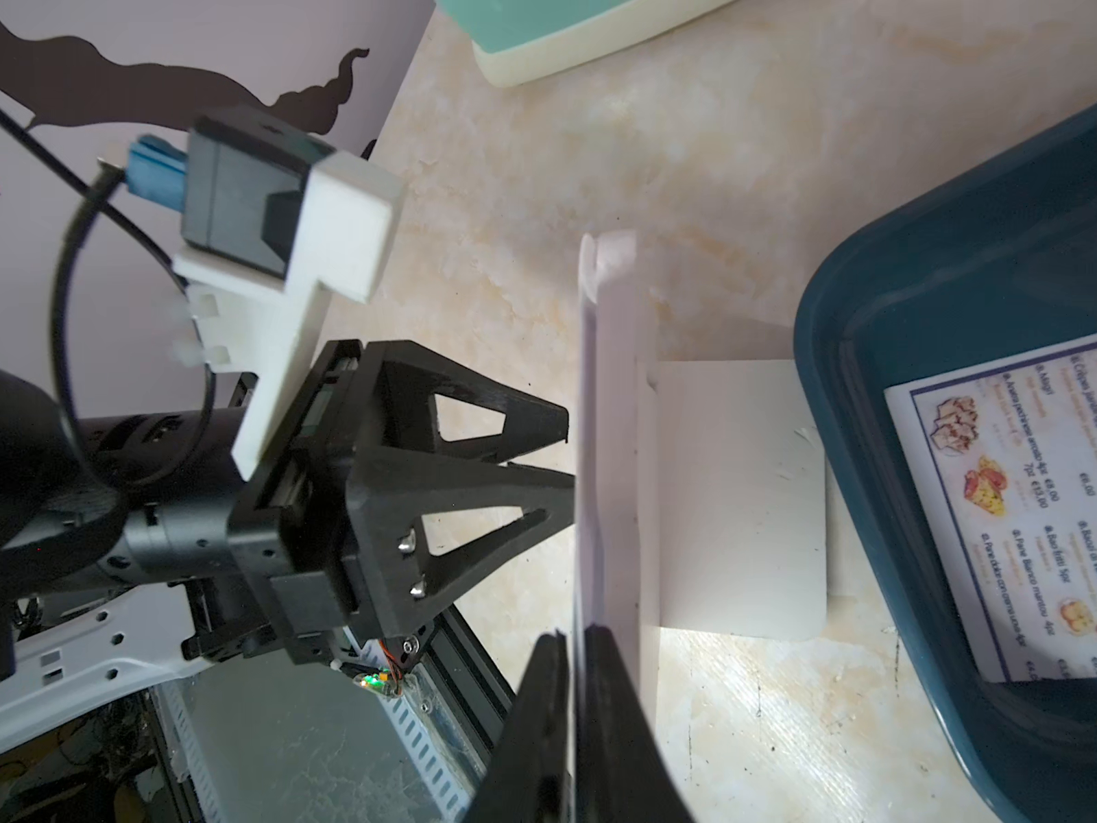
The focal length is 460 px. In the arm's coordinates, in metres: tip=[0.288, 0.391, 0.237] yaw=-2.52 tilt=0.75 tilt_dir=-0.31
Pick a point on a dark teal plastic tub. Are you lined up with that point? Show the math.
Dark teal plastic tub: pixel (1090, 235)
Where the gripper would land if lowered vertically: (746, 523)
Error right in the image ≈ 0.159 m
Error up in the image ≈ 0.137 m
Image right, in the arm's axes = (cos(yaw), sin(yaw)) = (cos(-2.52), sin(-2.52)) = (-0.813, -0.582)
Image up, in the arm's axes = (-sin(yaw), cos(yaw)) = (0.582, -0.813)
Move = error right × image right + error up × image up = 0.159 × (-0.813, -0.582) + 0.137 × (0.582, -0.813) = (-0.050, -0.204) m
New position = tip + move = (0.288, 0.391) + (-0.050, -0.204) = (0.238, 0.187) m
Length of the move = √((-0.050)² + (-0.204)²) = 0.210 m
Lined up (within 0.02 m)? 0.210 ≥ 0.02, so no
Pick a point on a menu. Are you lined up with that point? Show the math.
Menu: pixel (1076, 450)
Where the gripper would land if lowered vertically: (746, 523)
Error right in the image ≈ 0.149 m
Error up in the image ≈ 0.043 m
Image right, in the arm's axes = (cos(yaw), sin(yaw)) = (cos(-2.52), sin(-2.52)) = (-0.813, -0.582)
Image up, in the arm's axes = (-sin(yaw), cos(yaw)) = (0.582, -0.813)
Move = error right × image right + error up × image up = 0.149 × (-0.813, -0.582) + 0.043 × (0.582, -0.813) = (-0.096, -0.122) m
New position = tip + move = (0.288, 0.391) + (-0.096, -0.122) = (0.192, 0.269) m
Length of the move = √((-0.096)² + (-0.122)²) = 0.155 m
Lined up (within 0.02 m)? 0.155 ≥ 0.02, so no
